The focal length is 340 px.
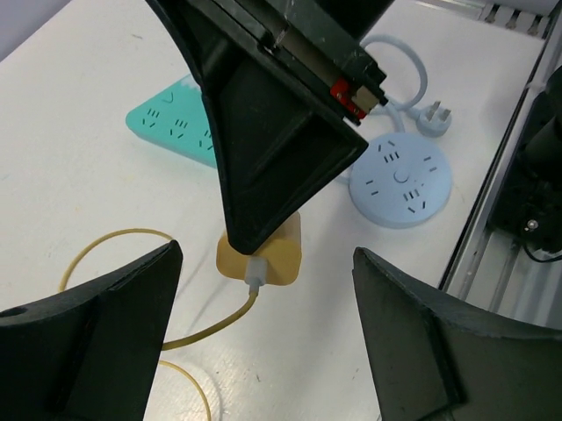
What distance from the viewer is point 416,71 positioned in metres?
0.452

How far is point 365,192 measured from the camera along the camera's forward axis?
1.171ft

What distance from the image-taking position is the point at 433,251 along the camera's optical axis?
1.171 ft

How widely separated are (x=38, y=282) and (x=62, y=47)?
37.4 centimetres

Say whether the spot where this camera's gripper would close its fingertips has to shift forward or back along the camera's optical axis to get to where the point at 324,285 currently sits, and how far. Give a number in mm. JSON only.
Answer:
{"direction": "forward", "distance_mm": 203}

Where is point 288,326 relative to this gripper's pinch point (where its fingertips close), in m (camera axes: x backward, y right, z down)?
(-0.190, 0.015, 0.095)

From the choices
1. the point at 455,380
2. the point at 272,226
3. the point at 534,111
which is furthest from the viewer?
the point at 534,111

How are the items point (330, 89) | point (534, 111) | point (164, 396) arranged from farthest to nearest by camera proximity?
point (534, 111), point (164, 396), point (330, 89)

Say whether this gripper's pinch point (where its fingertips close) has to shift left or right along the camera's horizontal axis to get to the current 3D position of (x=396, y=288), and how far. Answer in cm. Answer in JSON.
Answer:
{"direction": "right", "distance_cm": 3.8}

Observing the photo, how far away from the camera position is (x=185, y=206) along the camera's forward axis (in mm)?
403

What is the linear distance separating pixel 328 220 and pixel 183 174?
0.184m

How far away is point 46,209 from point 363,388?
0.414m

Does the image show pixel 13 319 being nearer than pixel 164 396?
Yes

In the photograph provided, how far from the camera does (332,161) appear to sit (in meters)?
0.137

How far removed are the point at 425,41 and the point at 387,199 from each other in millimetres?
270

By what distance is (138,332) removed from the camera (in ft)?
0.351

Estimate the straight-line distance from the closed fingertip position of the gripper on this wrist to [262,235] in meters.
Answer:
0.013

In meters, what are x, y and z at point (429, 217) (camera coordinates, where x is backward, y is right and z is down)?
(-0.355, 0.156, 0.005)

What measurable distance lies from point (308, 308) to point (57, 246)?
0.298 m

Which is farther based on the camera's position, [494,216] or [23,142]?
[23,142]

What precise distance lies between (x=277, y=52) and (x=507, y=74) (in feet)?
1.484

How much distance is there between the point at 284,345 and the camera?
13.12 inches

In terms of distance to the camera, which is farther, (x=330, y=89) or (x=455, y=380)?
(x=330, y=89)

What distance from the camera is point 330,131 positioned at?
132mm

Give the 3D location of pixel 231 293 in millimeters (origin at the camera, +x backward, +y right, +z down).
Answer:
(-358, -50, 84)

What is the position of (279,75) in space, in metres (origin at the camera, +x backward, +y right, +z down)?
(-0.117, 0.000, -0.047)

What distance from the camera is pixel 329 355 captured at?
32.6 centimetres
